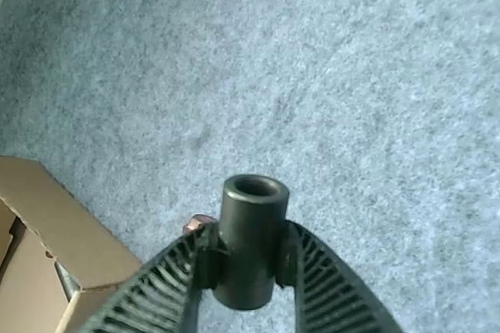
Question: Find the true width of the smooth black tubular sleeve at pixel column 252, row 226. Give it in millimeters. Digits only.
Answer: 16

